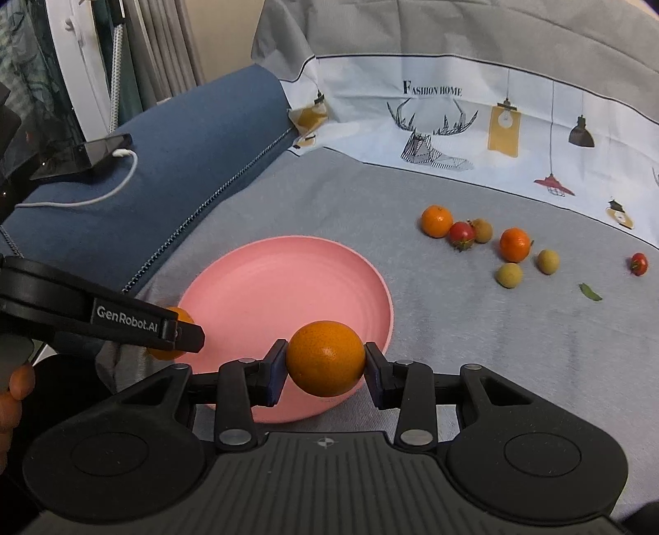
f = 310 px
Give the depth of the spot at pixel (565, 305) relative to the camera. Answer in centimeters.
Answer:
~25.8 centimeters
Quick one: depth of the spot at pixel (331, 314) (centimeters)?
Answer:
~28.1 centimeters
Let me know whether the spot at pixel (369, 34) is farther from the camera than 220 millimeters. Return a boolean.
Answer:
true
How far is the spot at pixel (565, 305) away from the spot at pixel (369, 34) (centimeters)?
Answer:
~57.8 centimeters
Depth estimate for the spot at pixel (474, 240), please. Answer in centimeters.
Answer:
~33.6 centimeters
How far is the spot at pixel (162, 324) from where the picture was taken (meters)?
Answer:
~0.122 meters
